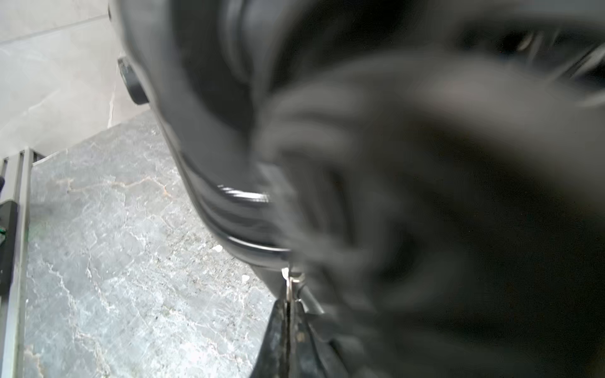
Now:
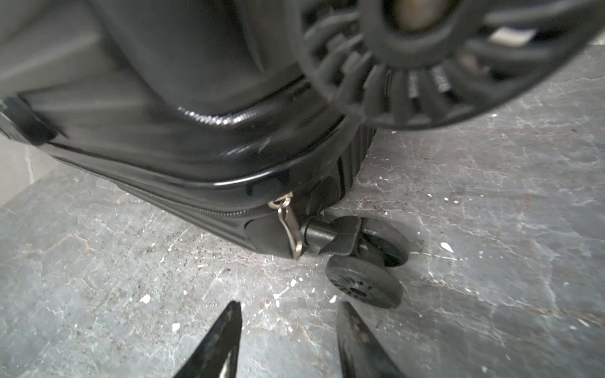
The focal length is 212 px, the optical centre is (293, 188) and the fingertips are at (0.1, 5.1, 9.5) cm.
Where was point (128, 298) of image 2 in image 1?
[202, 243]
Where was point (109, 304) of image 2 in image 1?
[185, 244]
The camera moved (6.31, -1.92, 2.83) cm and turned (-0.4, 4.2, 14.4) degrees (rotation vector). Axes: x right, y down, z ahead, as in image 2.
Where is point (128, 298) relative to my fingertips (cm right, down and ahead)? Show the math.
Match in image 1: (202, 243)
Lens distortion: small
Corrected for the turn = (202, 243) rotated by (0.4, -4.2, -14.4) degrees = (200, 267)
Shift in x = 200 - 128 = 72 px
Pixels from centre = 200 - 293 = -93 px
Depth = (focal length · move right - pixels from centre · move ahead) / shift = (212 · 6.31 - (-93) · 2.83) / 72 = (1337.72 - (-263.19)) / 72 = 1600.91 / 72 = 22.2 cm
Right of the camera ≈ -17.3 cm
Down from the camera ≈ 10.7 cm
Offset = (right, down, depth) - fingertips = (-17.3, 10.7, 22.2) - (0.1, 5.1, 9.5) = (-17.4, 5.6, 12.7) cm
If I closed now, would that point be between the fingertips? no
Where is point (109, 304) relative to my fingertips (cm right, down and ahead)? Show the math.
Match in image 1: (185, 244)
Lens distortion: small
Corrected for the turn = (185, 244) rotated by (0.4, -4.2, -14.4) degrees = (183, 273)
Shift in x = 183 - 109 = 74 px
Pixels from centre = 183 - 293 = -110 px
Depth = (focal length · move right - pixels from centre · move ahead) / shift = (212 · 6.31 - (-110) · 2.83) / 74 = (1337.72 - (-311.3)) / 74 = 1649.02 / 74 = 22.3 cm
Right of the camera ≈ -19.4 cm
Down from the camera ≈ 11.4 cm
Offset = (right, down, depth) - fingertips = (-19.4, 11.4, 22.3) - (0.1, 5.1, 9.5) = (-19.5, 6.3, 12.8) cm
If I closed now, would that point be between the fingertips? no
